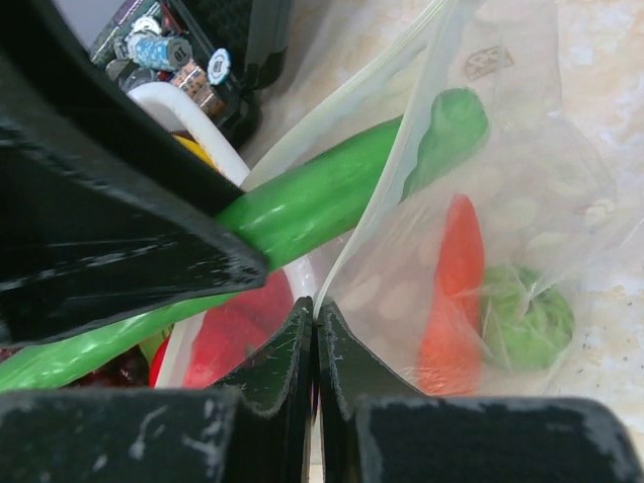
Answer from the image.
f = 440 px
- Compute the depth of point [589, 387] in camera coordinates. In millimeters, please. Number only.
= 299
- Quick check: how far is point [589, 387] from point [594, 193], in millimeters? Number only.
= 139
- What distance separates point [127, 185] from point [618, 229], in millimeters? Number only.
= 329
- Measure the straight-line distance from point [577, 392] to point [599, 44]. In millimeters, please. Number only.
= 271
- What is the depth value of point [577, 392], in millimeters? Number only.
= 302
- Depth reading at point [618, 229], in millimeters? Number only.
= 311
- What's the distance from my viewpoint to point [599, 44], in millimeters? Number only.
= 344
